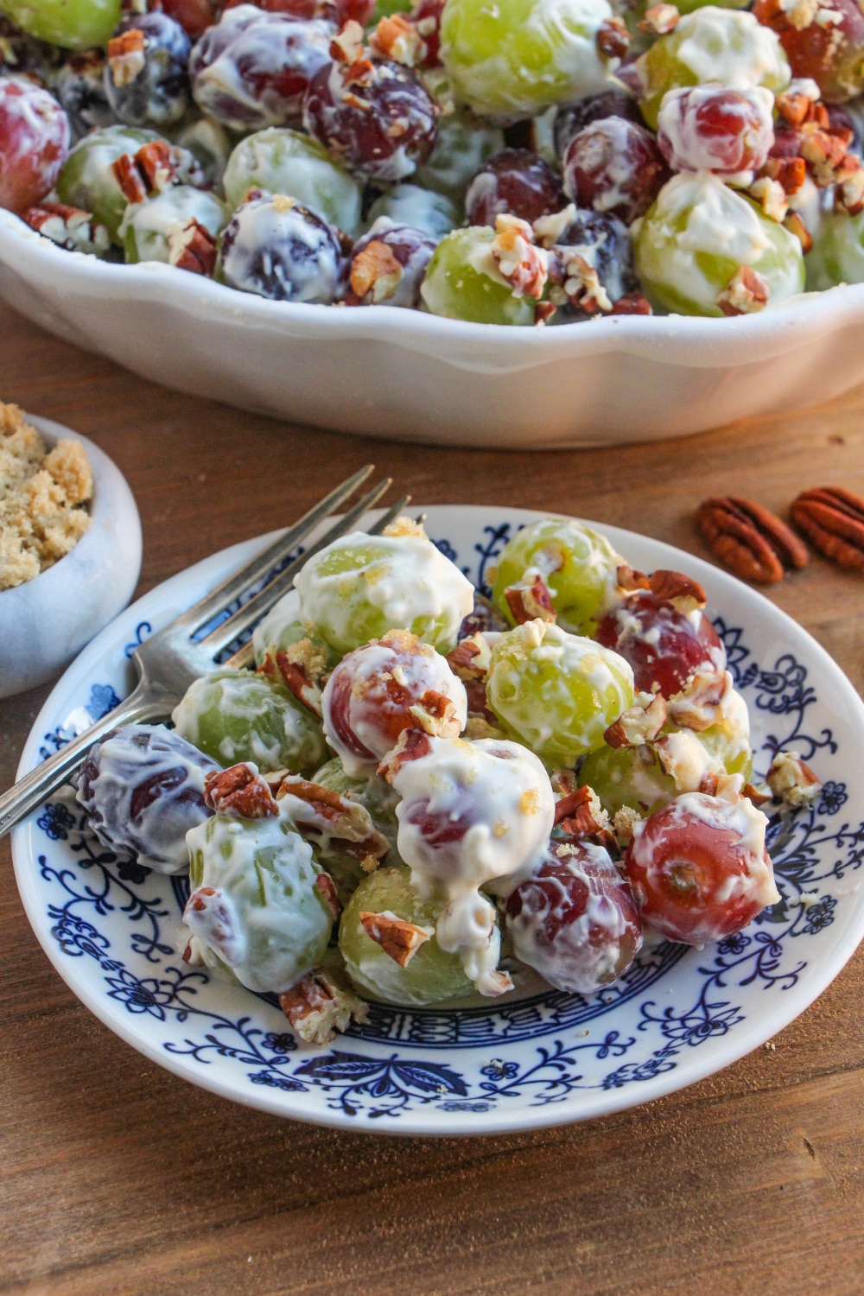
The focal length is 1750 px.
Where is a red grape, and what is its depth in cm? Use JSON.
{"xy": [701, 867], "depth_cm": 24.1}
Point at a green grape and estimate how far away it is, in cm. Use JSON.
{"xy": [384, 591], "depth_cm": 25.7}
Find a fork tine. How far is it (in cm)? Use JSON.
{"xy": [269, 557], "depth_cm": 30.3}
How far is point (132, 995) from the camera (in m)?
0.243
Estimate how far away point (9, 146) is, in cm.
32.6
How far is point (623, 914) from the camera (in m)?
0.242
